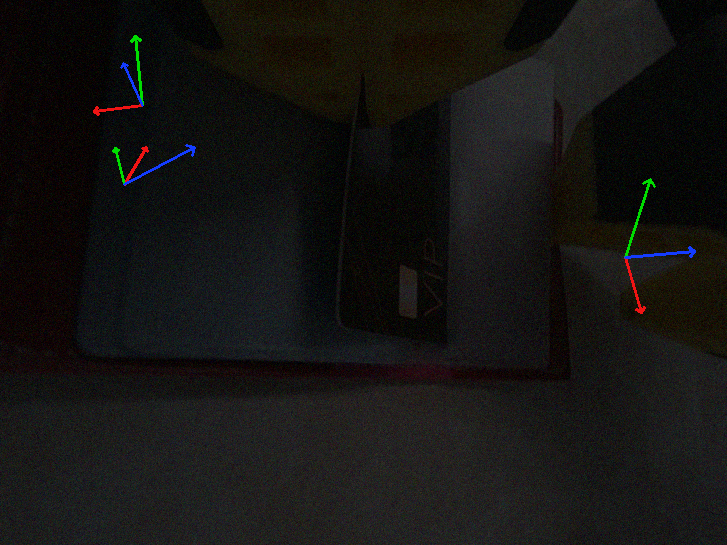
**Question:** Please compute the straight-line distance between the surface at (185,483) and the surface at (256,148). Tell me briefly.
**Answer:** Roughly 6.0 cm in a straight line.

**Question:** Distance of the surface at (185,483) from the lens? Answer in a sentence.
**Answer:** It's 7.5 cm away.

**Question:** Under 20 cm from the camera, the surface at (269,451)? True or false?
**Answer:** True.

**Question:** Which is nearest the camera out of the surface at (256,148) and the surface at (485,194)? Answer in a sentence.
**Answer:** The closer one is the surface at (256,148).

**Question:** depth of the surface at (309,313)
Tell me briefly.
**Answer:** Somewhere near 8.5 cm.

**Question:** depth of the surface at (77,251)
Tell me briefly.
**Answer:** Roughly 6.5 cm from the viewpoint.

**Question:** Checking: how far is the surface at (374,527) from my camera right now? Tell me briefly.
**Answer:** About 9.9 cm.

